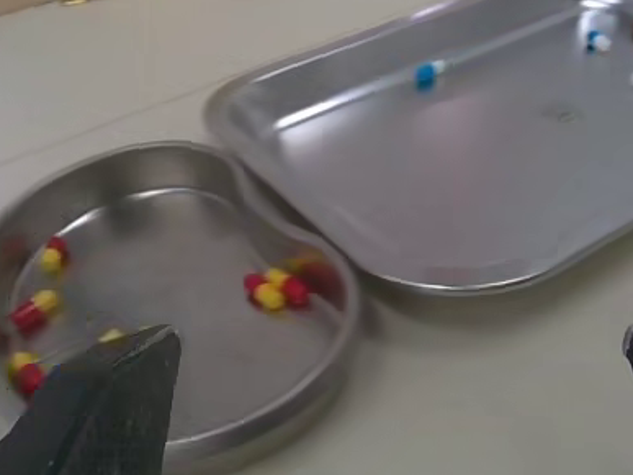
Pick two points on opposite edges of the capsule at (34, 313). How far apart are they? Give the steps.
Actual span ≈ 1.9 cm
Opposite edges: (15, 328), (59, 296)
Span in the image = sqrt((59 - 15)^2 + (328 - 296)^2) = 54 px
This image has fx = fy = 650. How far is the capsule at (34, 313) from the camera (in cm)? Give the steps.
Distance = focal length * actual span / span in the image = 650 * 1.9 / 54 = 22.9 cm
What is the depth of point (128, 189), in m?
0.277
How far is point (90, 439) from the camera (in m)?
0.067
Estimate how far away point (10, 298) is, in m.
0.234
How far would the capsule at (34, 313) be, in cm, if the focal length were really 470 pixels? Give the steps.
Distance = focal length * actual span / span in the image = 470 * 1.9 / 54 = 16.5 cm
